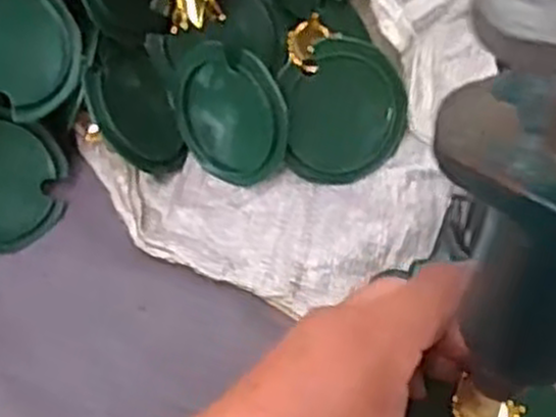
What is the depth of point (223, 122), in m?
0.431
